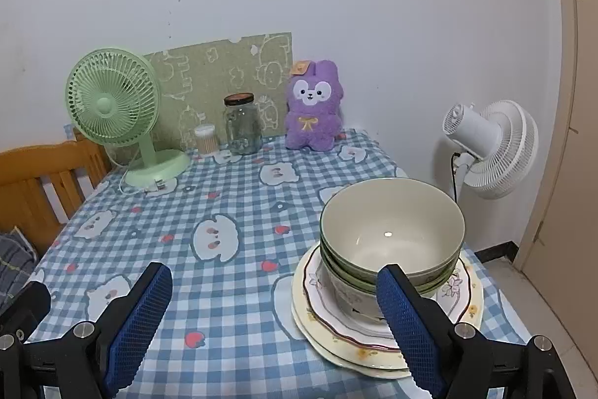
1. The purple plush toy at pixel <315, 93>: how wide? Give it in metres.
The width of the purple plush toy at pixel <315, 93> is 0.121m.
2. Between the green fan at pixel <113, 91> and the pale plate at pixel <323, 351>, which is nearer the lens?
Checking the pale plate at pixel <323, 351> against the green fan at pixel <113, 91>, the one with less depth is the pale plate.
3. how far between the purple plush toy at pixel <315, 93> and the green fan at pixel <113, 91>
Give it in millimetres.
The distance from the purple plush toy at pixel <315, 93> to the green fan at pixel <113, 91> is 445mm.
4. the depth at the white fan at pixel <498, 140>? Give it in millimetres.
The white fan at pixel <498, 140> is at a depth of 636mm.
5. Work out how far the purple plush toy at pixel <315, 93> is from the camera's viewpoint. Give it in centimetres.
The purple plush toy at pixel <315, 93> sits 68.2cm from the camera.
